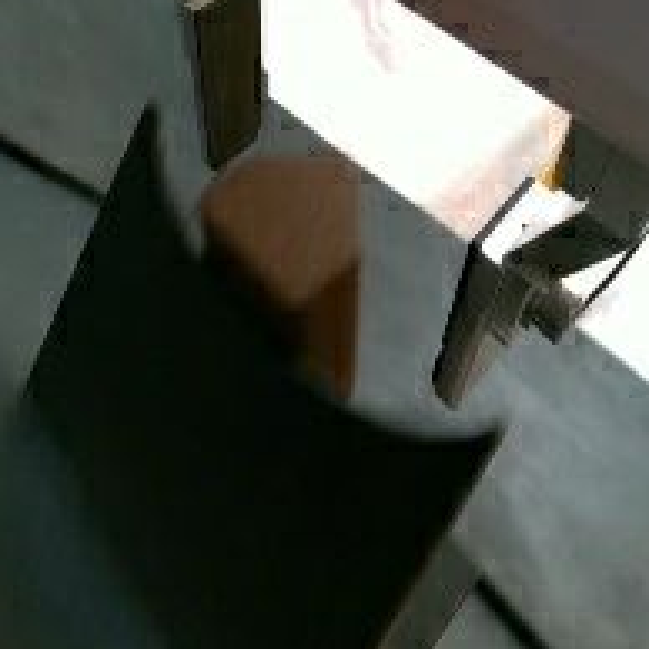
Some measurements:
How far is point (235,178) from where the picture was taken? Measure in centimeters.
13.4
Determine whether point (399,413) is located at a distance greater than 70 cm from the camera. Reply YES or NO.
NO
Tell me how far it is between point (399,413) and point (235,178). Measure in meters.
0.249
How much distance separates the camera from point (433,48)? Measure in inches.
25.8
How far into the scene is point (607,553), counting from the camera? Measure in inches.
12.3
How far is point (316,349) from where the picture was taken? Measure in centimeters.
12.2
